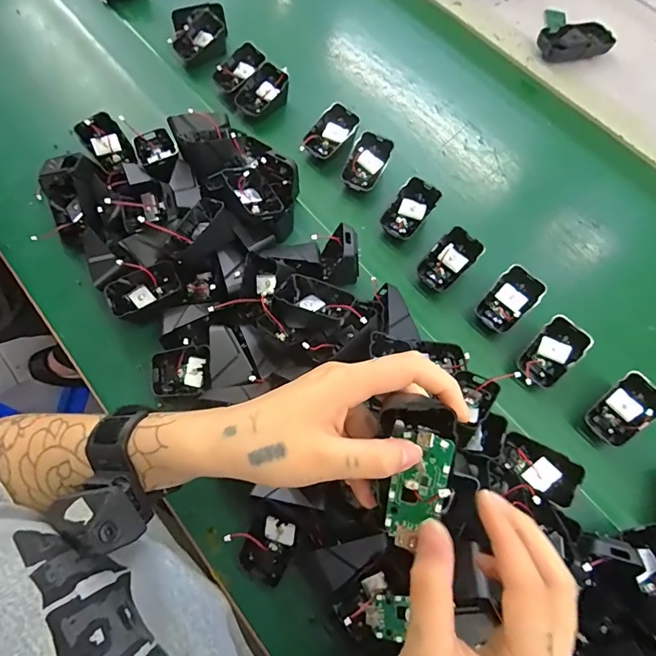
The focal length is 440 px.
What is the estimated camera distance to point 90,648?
212mm

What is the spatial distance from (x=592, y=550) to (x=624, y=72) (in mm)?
680

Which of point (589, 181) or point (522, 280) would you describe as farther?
point (589, 181)

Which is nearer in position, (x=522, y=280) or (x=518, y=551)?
(x=518, y=551)

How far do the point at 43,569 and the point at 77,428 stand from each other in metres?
0.095

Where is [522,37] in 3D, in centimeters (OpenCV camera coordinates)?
(29.8, -44.5, 67.5)

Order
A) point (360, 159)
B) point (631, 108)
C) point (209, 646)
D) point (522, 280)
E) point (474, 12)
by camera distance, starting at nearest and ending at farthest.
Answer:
point (209, 646), point (522, 280), point (360, 159), point (631, 108), point (474, 12)

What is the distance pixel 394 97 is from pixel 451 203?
18.4cm

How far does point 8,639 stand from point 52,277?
1.259ft

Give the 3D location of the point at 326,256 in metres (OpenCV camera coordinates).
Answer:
(-0.001, -0.079, 0.489)

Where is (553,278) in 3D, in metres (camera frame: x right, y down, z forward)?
(0.339, -0.075, 0.662)

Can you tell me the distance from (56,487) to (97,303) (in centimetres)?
22.8

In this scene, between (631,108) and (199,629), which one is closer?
(199,629)

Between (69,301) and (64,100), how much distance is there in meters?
0.304

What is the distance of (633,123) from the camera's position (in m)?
0.612

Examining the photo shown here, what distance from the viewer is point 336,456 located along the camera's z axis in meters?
0.232

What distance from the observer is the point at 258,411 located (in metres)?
0.246

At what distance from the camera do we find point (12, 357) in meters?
0.928

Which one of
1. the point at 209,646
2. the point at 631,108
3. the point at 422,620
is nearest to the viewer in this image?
the point at 422,620

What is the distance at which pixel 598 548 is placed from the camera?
0.330 meters

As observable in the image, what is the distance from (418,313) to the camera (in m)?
0.507

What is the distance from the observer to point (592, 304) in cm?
64.2

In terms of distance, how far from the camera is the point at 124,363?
45.4 cm
